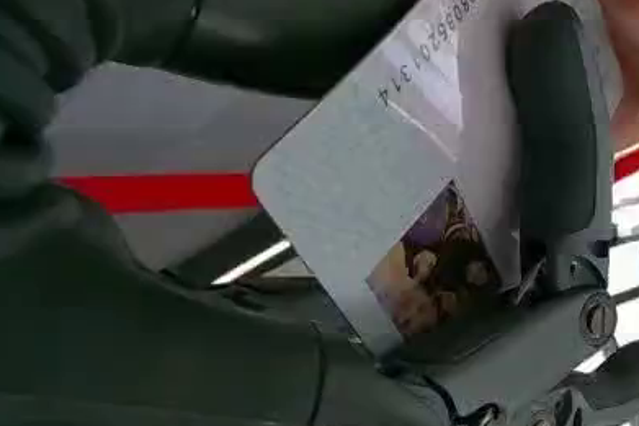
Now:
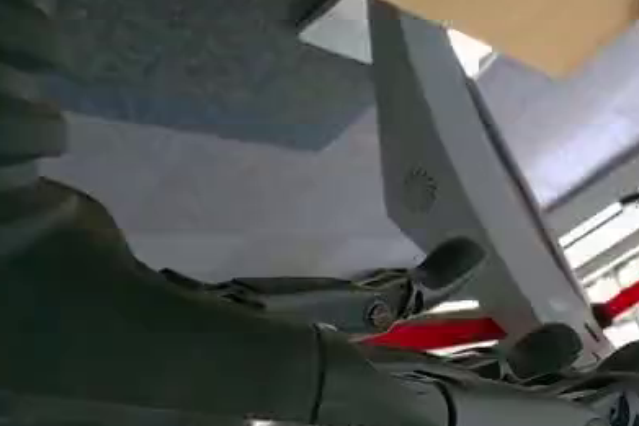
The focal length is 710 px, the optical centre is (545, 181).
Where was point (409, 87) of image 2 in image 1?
out of view
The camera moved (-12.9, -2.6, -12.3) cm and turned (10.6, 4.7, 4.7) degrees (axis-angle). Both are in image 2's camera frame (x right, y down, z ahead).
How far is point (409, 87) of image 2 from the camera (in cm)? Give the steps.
Same point in image 1: out of view, so can't triangulate
Estimated depth ≈ 148.1 cm
